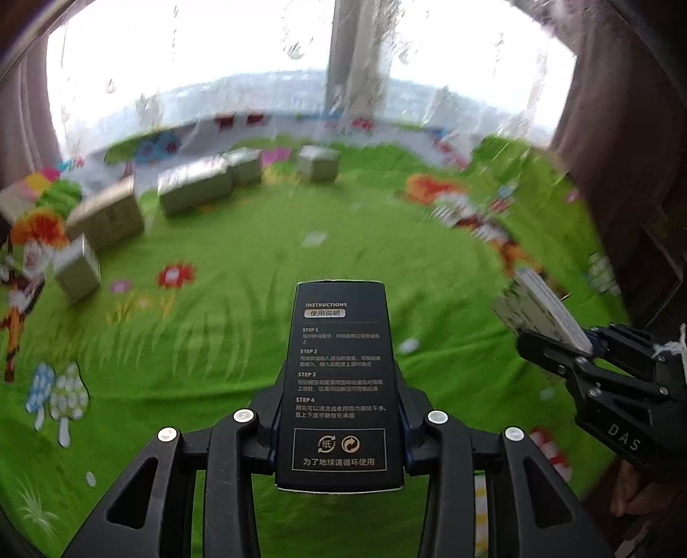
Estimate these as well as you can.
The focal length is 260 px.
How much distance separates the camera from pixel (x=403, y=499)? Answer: About 10.4cm
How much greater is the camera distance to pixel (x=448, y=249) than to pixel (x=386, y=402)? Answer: About 16.2cm
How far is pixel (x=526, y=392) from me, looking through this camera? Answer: About 14.7cm
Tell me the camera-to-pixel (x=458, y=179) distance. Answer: About 37.7cm
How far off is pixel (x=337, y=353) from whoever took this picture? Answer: About 9.4cm
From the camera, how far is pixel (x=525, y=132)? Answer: About 48.2cm
